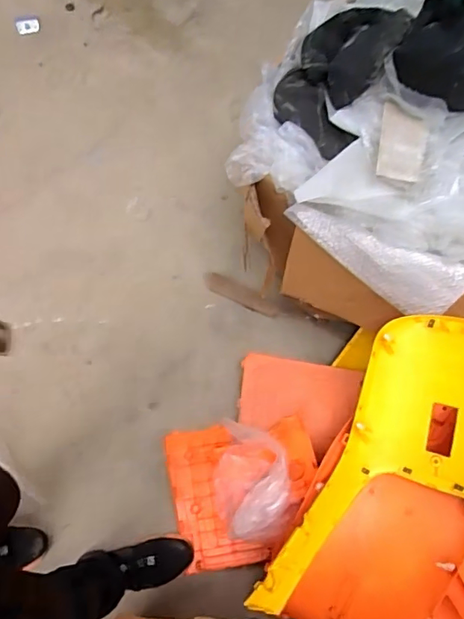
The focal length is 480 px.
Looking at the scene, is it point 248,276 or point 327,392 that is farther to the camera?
point 248,276

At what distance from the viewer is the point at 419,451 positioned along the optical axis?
3.247ft

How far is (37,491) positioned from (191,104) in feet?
4.509

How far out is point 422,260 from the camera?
0.999 metres

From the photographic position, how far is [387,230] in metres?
1.040

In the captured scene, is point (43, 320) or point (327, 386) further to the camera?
point (43, 320)

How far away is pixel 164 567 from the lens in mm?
1061

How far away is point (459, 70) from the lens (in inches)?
37.91

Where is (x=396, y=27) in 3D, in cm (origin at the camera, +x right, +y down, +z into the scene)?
(35.8, -61.4, 106.1)

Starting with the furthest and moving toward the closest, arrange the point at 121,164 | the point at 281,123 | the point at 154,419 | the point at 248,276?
the point at 121,164 → the point at 248,276 → the point at 154,419 → the point at 281,123

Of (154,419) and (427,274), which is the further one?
(154,419)

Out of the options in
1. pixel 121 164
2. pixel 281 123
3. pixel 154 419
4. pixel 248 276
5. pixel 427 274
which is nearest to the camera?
pixel 427 274

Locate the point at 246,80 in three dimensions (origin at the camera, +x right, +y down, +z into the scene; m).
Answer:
(0.052, -0.824, 1.750)

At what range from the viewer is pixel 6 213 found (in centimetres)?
152.5

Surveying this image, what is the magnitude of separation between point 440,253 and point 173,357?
725 millimetres

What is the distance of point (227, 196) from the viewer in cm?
157.5

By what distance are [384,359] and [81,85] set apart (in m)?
1.535

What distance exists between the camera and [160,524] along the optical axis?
1157 millimetres

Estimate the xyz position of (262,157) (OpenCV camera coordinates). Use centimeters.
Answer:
(7.1, -35.3, 112.7)

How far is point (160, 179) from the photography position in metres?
1.585

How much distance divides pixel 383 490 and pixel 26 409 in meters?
0.901

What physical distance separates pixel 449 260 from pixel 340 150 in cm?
34.2

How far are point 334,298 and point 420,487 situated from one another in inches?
17.74
